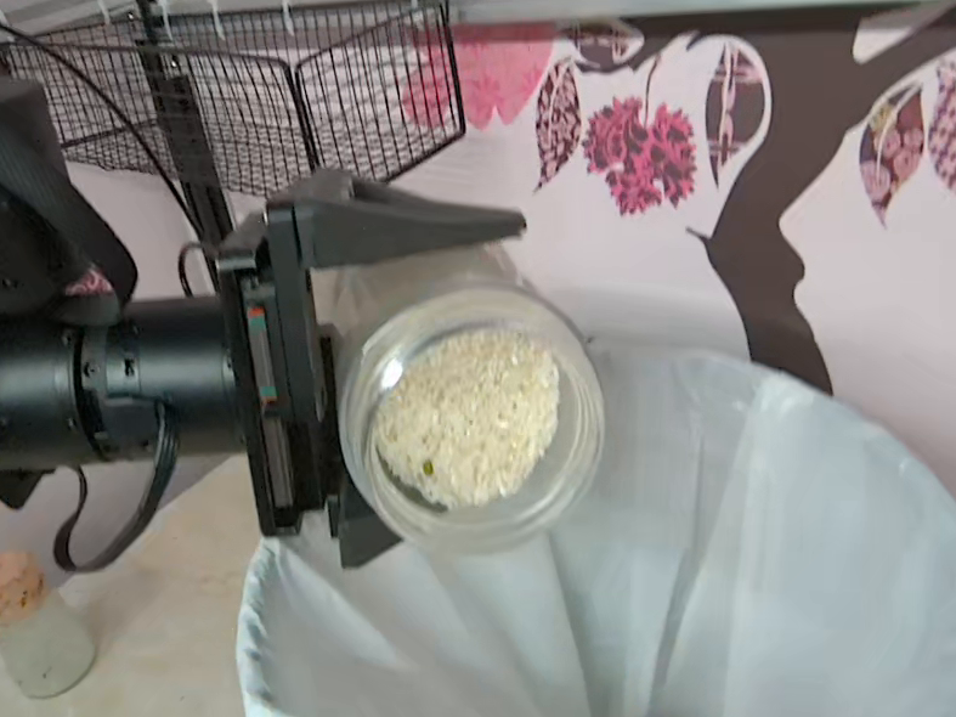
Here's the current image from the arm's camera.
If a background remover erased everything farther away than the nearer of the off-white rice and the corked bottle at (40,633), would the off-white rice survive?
Yes

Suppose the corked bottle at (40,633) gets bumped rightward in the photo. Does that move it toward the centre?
Yes

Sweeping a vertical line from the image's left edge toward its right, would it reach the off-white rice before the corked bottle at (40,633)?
No

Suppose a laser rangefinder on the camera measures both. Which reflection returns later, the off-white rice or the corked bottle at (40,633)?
The corked bottle

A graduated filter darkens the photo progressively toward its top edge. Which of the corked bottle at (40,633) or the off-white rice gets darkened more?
The off-white rice

